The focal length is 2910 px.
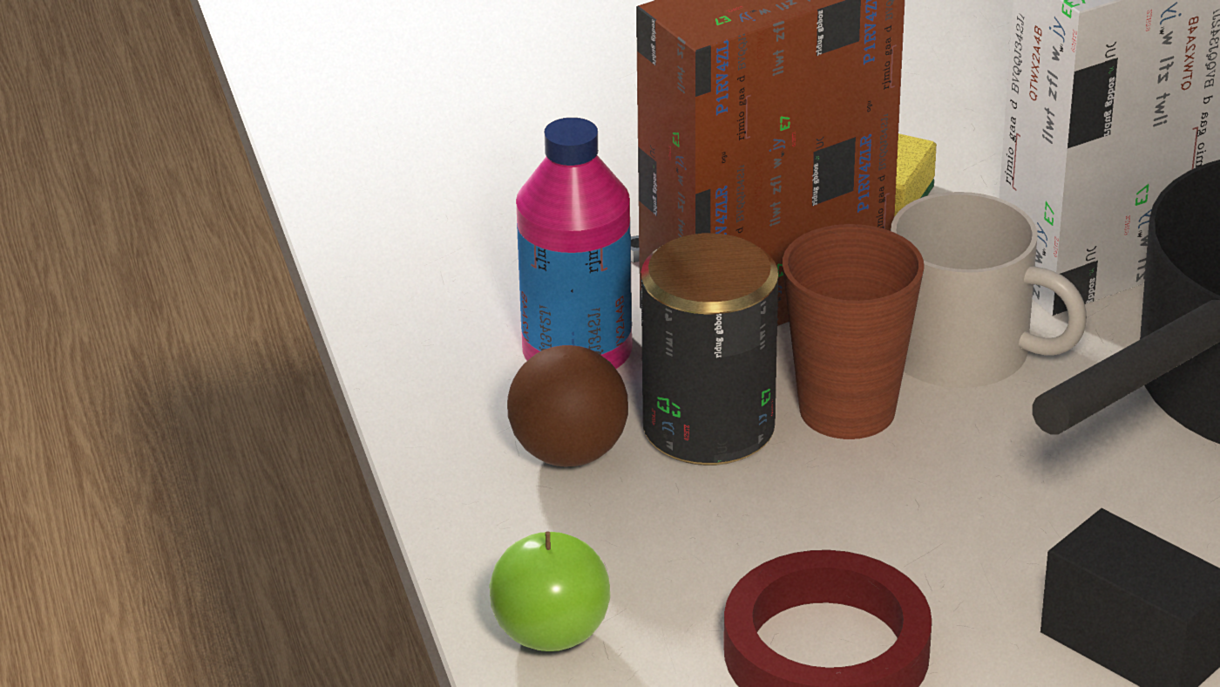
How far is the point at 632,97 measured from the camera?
192.3 centimetres

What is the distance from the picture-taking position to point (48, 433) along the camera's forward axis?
286.6 centimetres

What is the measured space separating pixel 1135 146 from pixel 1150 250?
0.084m

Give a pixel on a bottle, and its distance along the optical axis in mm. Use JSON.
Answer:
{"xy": [574, 248], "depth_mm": 1617}

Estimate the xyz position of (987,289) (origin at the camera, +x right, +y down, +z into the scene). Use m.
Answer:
(0.210, -0.030, 1.619)

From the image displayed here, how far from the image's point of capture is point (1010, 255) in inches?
66.17

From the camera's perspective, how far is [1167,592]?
4.679 feet

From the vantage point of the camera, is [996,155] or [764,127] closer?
[764,127]

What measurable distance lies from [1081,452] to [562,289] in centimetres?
30.3

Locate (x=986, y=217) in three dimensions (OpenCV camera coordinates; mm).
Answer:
(218, -73, 1679)

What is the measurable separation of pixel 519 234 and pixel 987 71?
44.7cm

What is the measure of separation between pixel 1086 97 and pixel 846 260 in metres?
0.163

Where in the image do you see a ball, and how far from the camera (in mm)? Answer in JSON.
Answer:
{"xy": [567, 405], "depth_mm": 1561}

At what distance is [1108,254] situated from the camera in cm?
170.8

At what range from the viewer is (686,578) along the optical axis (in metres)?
1.526

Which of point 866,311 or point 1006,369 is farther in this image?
point 1006,369

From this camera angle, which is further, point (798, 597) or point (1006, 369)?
point (1006, 369)

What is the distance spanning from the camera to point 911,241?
1681 millimetres

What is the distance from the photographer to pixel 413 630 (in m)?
2.620
